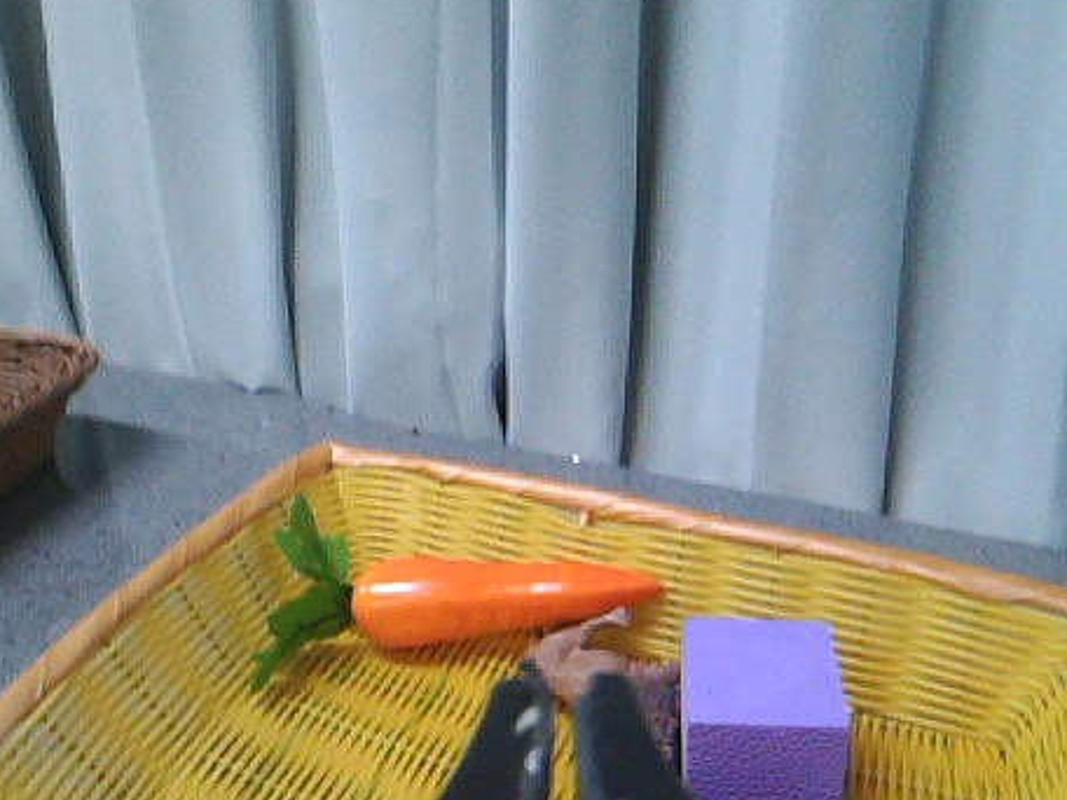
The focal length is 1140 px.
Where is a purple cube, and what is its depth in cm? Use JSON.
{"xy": [763, 691], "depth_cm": 42.6}
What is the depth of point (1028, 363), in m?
0.62
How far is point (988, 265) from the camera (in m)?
0.62
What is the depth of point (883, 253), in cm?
62.4
